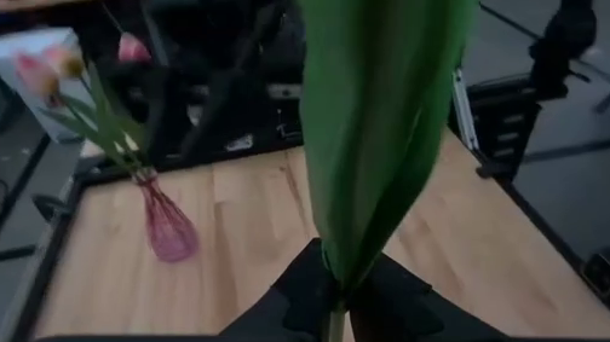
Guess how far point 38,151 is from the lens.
238.4 centimeters
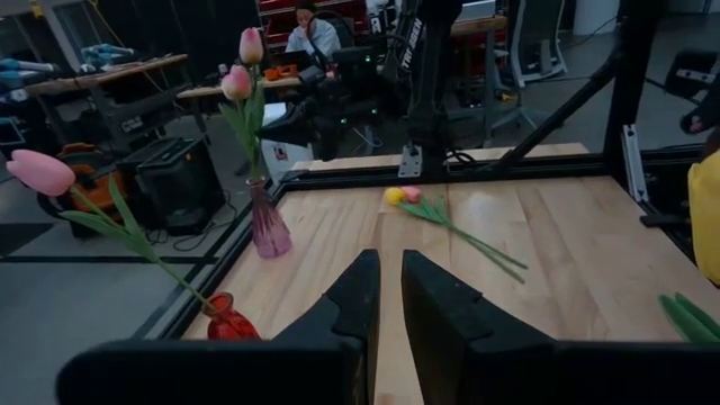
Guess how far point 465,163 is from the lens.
84.3 centimeters
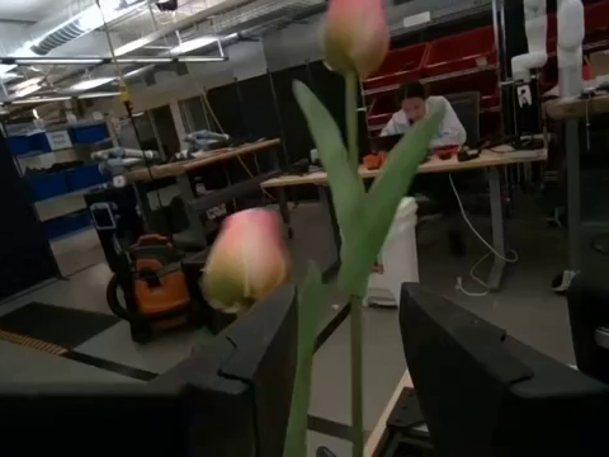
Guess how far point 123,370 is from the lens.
228.1 centimeters
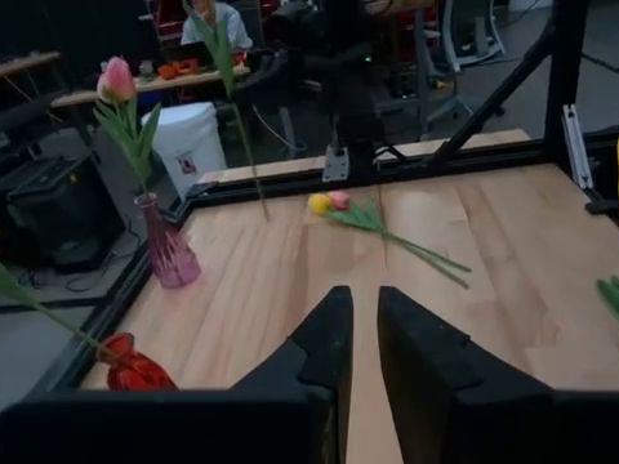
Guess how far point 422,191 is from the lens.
76.0 centimeters
